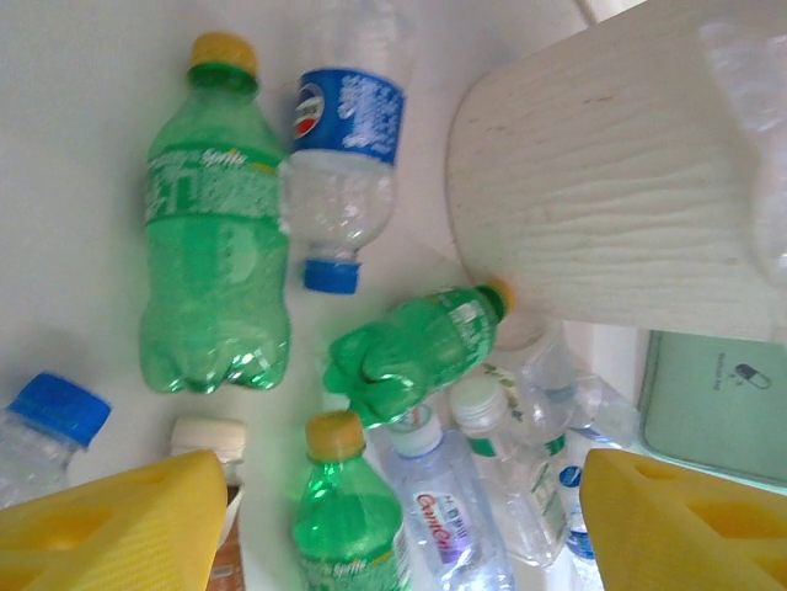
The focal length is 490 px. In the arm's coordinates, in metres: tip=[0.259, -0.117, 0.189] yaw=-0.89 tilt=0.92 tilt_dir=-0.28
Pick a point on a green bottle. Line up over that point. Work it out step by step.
Green bottle: pixel (214, 320)
Going straight down, the gripper lands at: (142, 391)
Offset right in the picture ≈ 0.018 m
Offset up in the picture ≈ 0.028 m
Picture right, in the arm's axes = (cos(yaw), sin(yaw)) = (cos(-0.89), sin(-0.89)) = (0.629, -0.777)
Picture up, in the arm's axes = (-sin(yaw), cos(yaw)) = (0.777, 0.629)
Move = offset right × picture right + offset up × picture up = 0.018 × (0.629, -0.777) + 0.028 × (0.777, 0.629) = (0.033, 0.004) m
Target = tip + move = (0.259, -0.117) + (0.033, 0.004) = (0.292, -0.113) m
Length of the move = √(0.033² + 0.004²) = 0.033 m
Already lined up (within 0.02 m)? 0.033 ≥ 0.02, so no
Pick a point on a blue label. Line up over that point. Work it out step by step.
Blue label: pixel (351, 110)
Going straight down, the gripper lands at: (142, 391)
Offset right in the picture ≈ 0.087 m
Offset up in the picture ≈ 0.130 m
Picture right, in the arm's axes = (cos(yaw), sin(yaw)) = (cos(-0.89), sin(-0.89)) = (0.629, -0.777)
Picture up, in the arm's axes = (-sin(yaw), cos(yaw)) = (0.777, 0.629)
Move = offset right × picture right + offset up × picture up = 0.087 × (0.629, -0.777) + 0.130 × (0.777, 0.629) = (0.156, 0.014) m
Target = tip + move = (0.259, -0.117) + (0.156, 0.014) = (0.415, -0.103) m
Length of the move = √(0.156² + 0.014²) = 0.157 m
Already lined up (within 0.02 m)? 0.157 ≥ 0.02, so no
